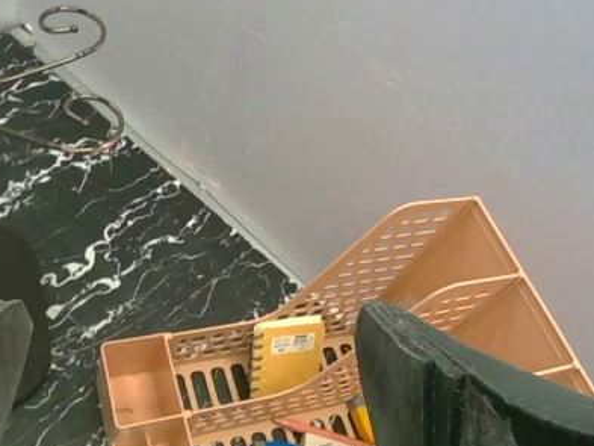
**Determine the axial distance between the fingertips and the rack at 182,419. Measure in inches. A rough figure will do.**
6

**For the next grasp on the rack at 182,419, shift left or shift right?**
left

